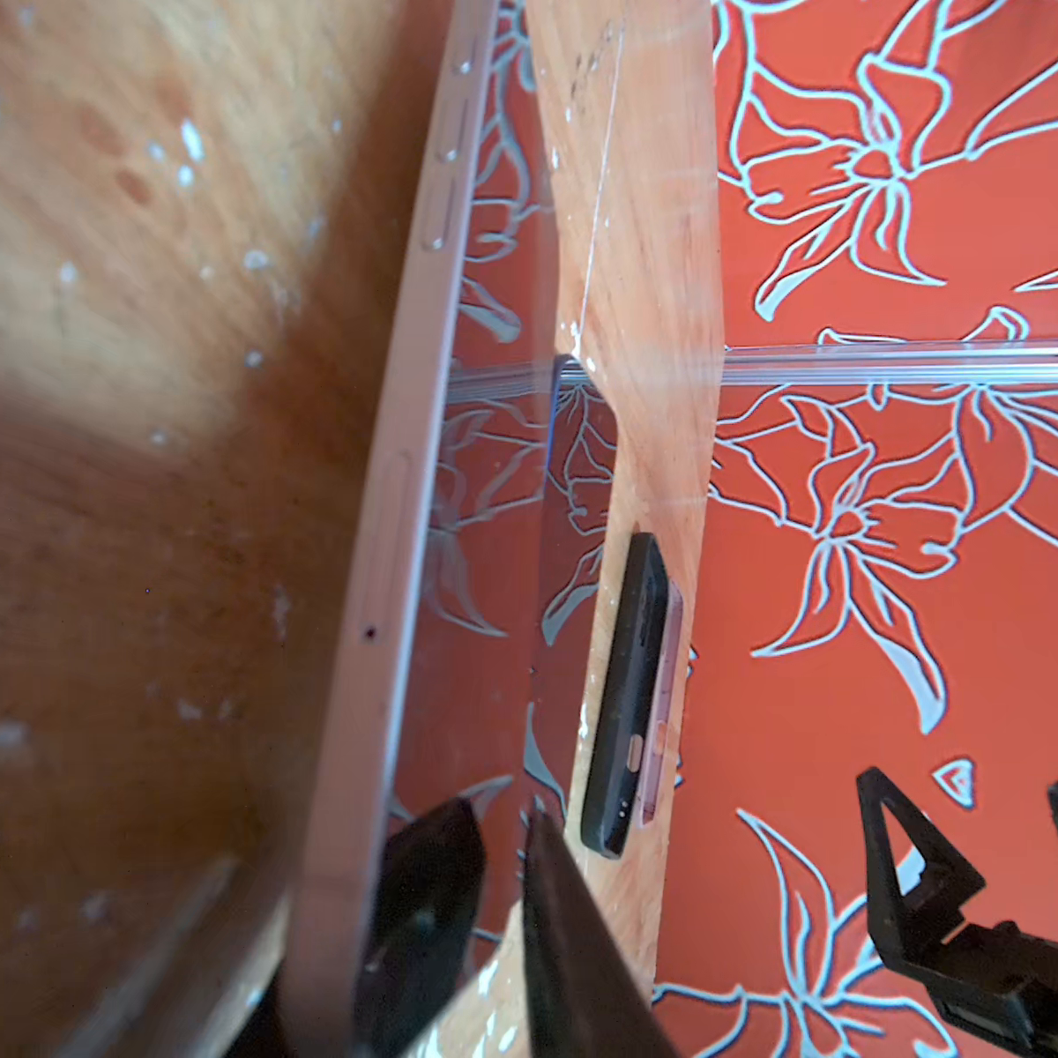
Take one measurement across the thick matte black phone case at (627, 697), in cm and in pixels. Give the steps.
Real size ≈ 15.6 cm
Endpoints: (600, 853), (655, 538)
Size in the image = sqrt((655 - 600)^2 + (853 - 538)^2) = 320 px
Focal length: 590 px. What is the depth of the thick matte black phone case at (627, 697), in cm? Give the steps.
Depth = focal length * real size / size in the image = 590 * 15.6 / 320 = 28.8 cm
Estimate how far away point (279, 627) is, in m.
0.09
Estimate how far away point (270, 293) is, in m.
0.08
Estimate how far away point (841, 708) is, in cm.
64.7
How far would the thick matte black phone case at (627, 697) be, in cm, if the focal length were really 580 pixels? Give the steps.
Depth = focal length * real size / size in the image = 580 * 15.6 / 320 = 28.3 cm
